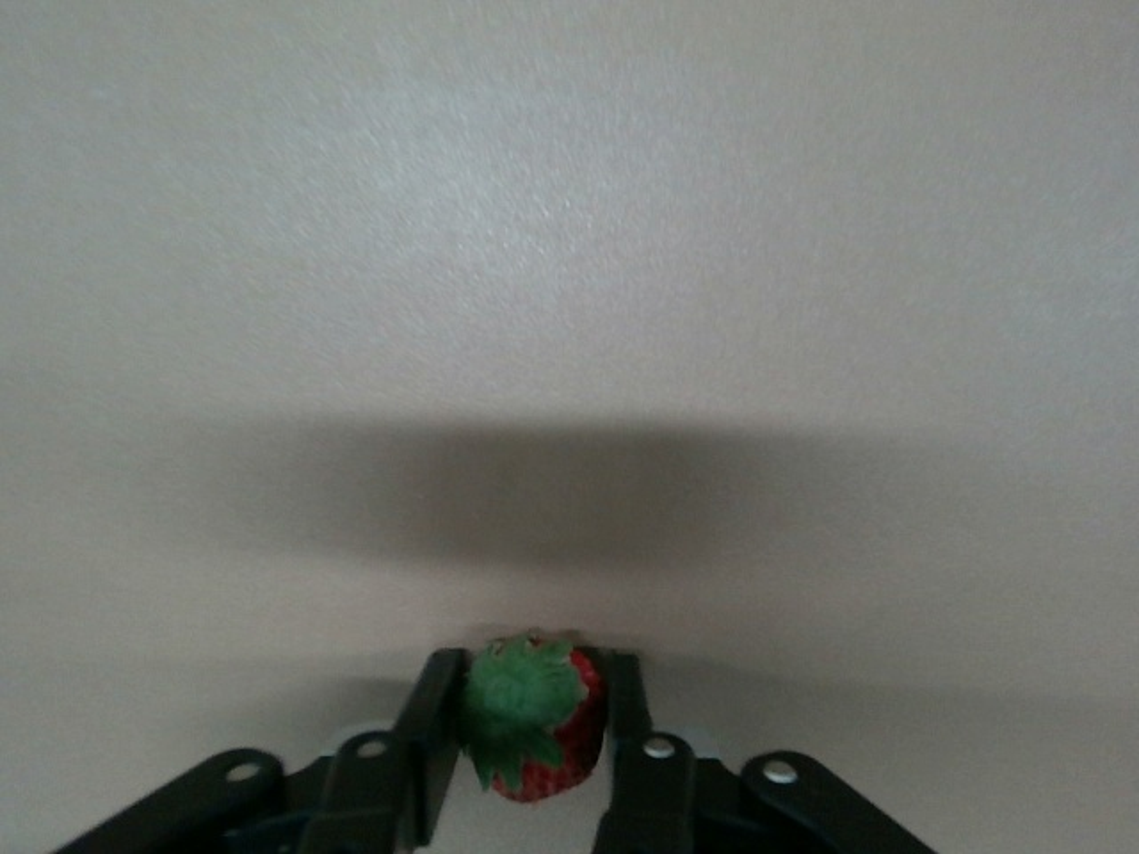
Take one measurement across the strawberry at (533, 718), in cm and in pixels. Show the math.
Physical size ≈ 3.2 cm
Edges: (533, 634), (533, 799)
Size in pixels = 799 - 634 = 165 px
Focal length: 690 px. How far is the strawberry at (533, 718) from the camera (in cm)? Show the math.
Depth = focal length × physical size / size in pixels = 690 × 3.2 / 165 = 13.4 cm
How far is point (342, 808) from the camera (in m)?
0.094
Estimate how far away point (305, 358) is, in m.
0.142
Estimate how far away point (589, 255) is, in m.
0.141
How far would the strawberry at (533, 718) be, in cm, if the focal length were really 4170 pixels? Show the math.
Depth = focal length × physical size / size in pixels = 4170 × 3.2 / 165 = 80.9 cm
